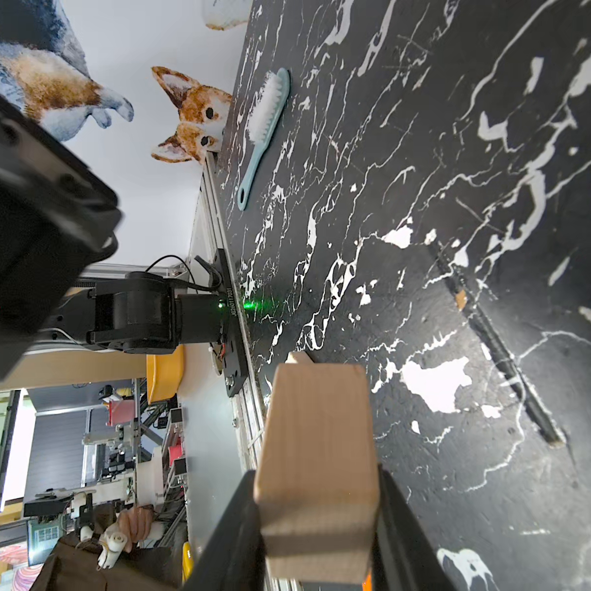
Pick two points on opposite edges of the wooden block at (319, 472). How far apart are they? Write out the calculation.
Physical size ≈ 2.8 cm
Endpoints: (258, 469), (377, 475)
Size in pixels = √((377 - 258)² + (475 - 469)²) = 119 px
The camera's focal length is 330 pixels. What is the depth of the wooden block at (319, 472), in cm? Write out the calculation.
Distance = focal length × physical size / size in pixels = 330 × 2.8 / 119 = 7.8 cm
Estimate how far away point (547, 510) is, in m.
0.118
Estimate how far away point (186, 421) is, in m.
0.764
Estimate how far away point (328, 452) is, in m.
0.079
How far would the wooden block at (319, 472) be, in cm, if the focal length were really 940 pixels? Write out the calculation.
Distance = focal length × physical size / size in pixels = 940 × 2.8 / 119 = 22.1 cm
